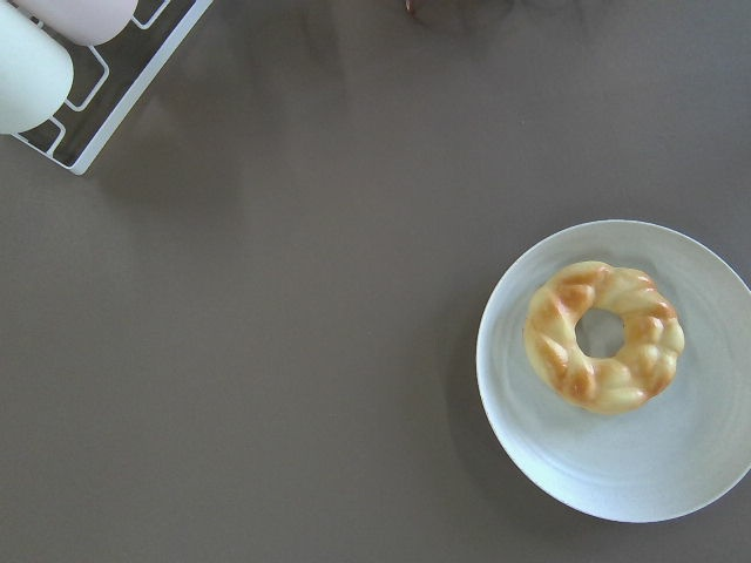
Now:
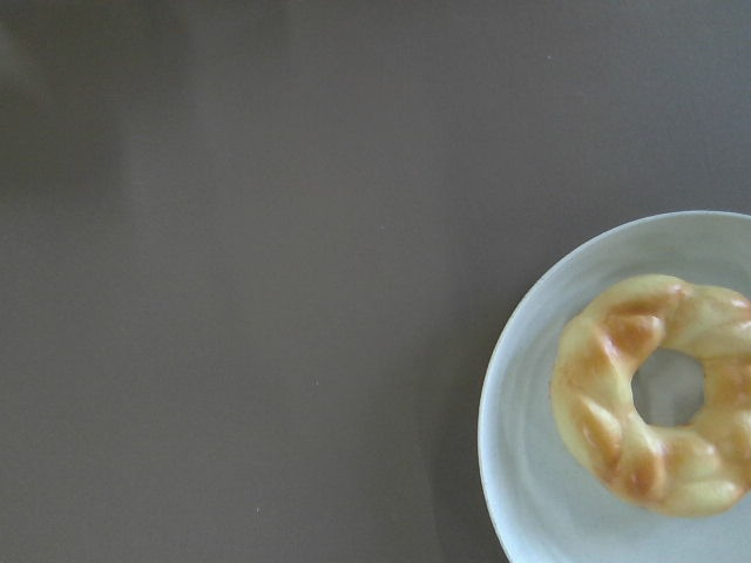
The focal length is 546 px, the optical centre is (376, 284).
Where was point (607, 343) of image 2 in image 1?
[558, 302]
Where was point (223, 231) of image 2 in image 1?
[307, 234]
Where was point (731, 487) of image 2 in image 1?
[640, 393]
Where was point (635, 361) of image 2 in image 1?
[576, 314]
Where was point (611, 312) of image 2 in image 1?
[561, 283]
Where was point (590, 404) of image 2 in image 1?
[547, 339]
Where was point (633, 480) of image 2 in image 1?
[575, 388]
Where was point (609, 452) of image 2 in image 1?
[559, 369]
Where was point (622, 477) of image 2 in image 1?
[568, 386]
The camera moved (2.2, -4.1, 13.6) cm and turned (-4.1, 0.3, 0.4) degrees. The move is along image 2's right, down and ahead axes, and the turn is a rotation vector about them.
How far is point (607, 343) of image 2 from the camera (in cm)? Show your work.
In image 1: (558, 302)
Lens distortion: small
Corrected for the turn = (558, 302) rotated by (4.1, -0.3, -0.4) degrees = (555, 262)
Disparity in y = 262 - 343 = -81 px
Pixels from centre = 262 - 284 = -22 px
Depth = (focal length * move down - pixels from centre * move ahead) / disparity = (546 * (-4.1) - (-22) * 13.6) / (-81) = (-2238.6 - (-299.2)) / (-81) = -1939.4 / (-81) = 23.9 cm
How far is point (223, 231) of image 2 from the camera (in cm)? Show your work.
In image 1: (307, 234)
Lens distortion: small
Corrected for the turn = (307, 234) rotated by (4.1, -0.3, -0.4) degrees = (303, 195)
Disparity in x = 303 - 223 = 80 px
Pixels from centre = 303 - 376 = -73 px
Depth = (focal length * move right - pixels from centre * move ahead) / disparity = (546 * 2.2 - (-73) * 13.6) / 80 = (1201.2 - (-992.8)) / 80 = 2194 / 80 = 27.4 cm
